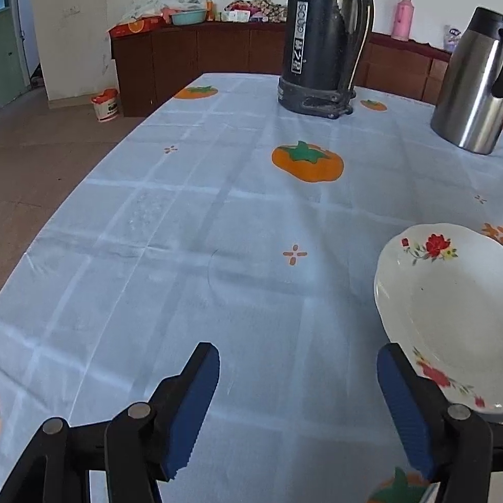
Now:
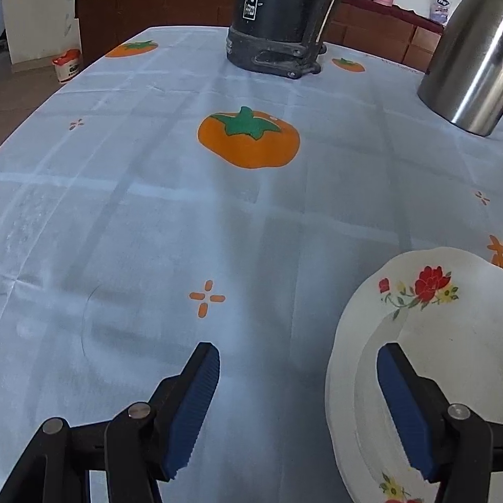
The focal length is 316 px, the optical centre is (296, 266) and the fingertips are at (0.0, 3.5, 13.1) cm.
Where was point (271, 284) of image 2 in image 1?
[335, 247]
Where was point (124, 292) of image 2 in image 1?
[237, 252]
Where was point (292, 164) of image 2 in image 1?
[340, 179]
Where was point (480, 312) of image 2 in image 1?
[475, 266]
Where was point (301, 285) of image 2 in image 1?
[353, 248]
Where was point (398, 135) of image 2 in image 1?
[414, 158]
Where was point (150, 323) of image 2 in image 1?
[258, 269]
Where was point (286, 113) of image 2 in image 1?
[331, 145]
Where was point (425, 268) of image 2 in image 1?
[432, 235]
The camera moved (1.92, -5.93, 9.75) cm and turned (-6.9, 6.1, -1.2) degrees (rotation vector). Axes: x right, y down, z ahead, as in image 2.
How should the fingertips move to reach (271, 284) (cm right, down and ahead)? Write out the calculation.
Same point in image 1: (335, 247)
Lens distortion: small
Without the rotation = (335, 247) rotated by (6.9, -6.1, 1.2) degrees = (302, 209)
Disparity in y = 209 − 284 = -75 px
Pixels from centre = 209 − 266 = -57 px
Depth = (focal length × move down − pixels from centre × move ahead) / disparity = (316 × (-5.93) − (-57) × 9.75) / (-75) = (-1873.88 − (-555.75)) / (-75) = -1318.13 / (-75) = 17.6 cm
Right of the camera = (x − centre x) × depth / focal length = (271 − 296) × 17.6 / 316 = -1.4 cm
Down from the camera = (y − centre y) × depth / focal length = (284 − 266) × 17.6 / 316 = 1.0 cm
Offset = (right, down, depth) − fingertips = (-1.4, 1.0, 17.6) − (0.0, 3.5, 13.1) = (-1.4, -2.5, 4.5) cm
If I closed now, would that point be between the fingertips? no
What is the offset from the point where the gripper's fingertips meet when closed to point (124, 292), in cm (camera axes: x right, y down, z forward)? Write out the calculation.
Same point in image 1: (237, 252)
Lens distortion: large, but it mostly cancels out here
Without the rotation = (237, 252) rotated by (6.9, -6.1, 1.2) degrees = (201, 211)
Disparity in y = 211 − 292 = -81 px
Pixels from centre = 211 − 266 = -55 px
Depth = (focal length × move down − pixels from centre × move ahead) / disparity = (316 × (-5.93) − (-55) × 9.75) / (-81) = (-1873.88 − (-536.25)) / (-81) = -1337.63 / (-81) = 16.5 cm
Right of the camera ≈ -10.1 cm
Down from the camera ≈ 1.5 cm
Offset = (right, down, depth) − fingertips = (-10.1, 1.5, 16.5) − (0.0, 3.5, 13.1) = (-10.1, -2.0, 3.4) cm
If I closed now, would that point be between the fingertips? no
